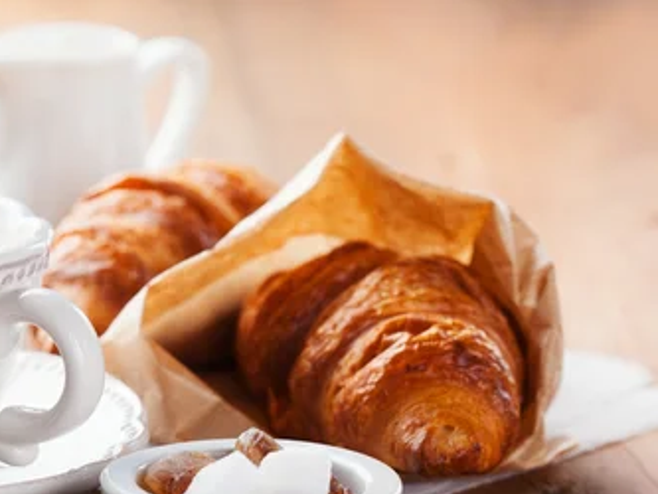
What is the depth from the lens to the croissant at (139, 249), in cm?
89.9
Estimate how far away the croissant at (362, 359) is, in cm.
80.4
